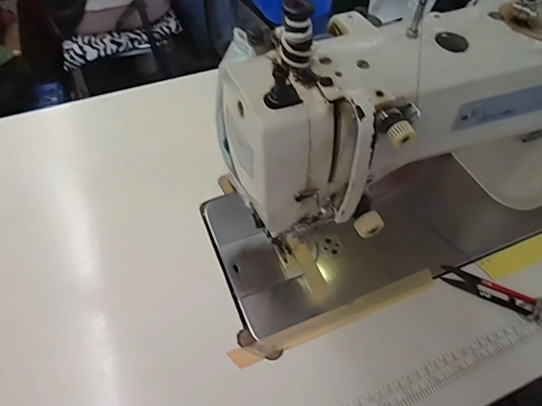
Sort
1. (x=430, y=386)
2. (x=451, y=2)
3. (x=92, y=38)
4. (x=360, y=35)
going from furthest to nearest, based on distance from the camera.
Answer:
(x=92, y=38) → (x=451, y=2) → (x=430, y=386) → (x=360, y=35)

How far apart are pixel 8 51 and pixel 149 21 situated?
21.12 inches

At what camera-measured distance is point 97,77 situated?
168.5 cm

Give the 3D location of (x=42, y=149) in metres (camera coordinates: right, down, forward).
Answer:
(-0.328, -0.077, 0.546)

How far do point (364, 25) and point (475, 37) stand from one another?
0.074 metres

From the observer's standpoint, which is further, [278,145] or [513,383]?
[513,383]

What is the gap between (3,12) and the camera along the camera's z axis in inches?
54.96

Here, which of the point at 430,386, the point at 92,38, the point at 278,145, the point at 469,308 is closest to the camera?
the point at 278,145

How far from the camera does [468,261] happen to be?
0.416m

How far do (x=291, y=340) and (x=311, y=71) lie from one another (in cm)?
24.2

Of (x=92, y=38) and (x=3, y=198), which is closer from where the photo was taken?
(x=3, y=198)

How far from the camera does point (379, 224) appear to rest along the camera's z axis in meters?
0.284

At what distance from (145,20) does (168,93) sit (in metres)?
0.731

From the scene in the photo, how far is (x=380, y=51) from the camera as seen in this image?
9.79 inches

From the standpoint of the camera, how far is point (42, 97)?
1.094 meters

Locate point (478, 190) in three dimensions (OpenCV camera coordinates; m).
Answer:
(0.258, -0.015, 0.483)

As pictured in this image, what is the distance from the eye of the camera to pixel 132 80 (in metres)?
1.734

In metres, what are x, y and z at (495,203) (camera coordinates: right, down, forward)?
(0.274, 0.000, 0.474)

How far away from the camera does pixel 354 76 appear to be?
0.764 feet

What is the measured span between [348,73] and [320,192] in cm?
7.9

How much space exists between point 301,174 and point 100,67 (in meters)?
1.731

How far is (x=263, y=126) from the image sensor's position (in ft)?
0.713

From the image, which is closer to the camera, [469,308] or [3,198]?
[469,308]
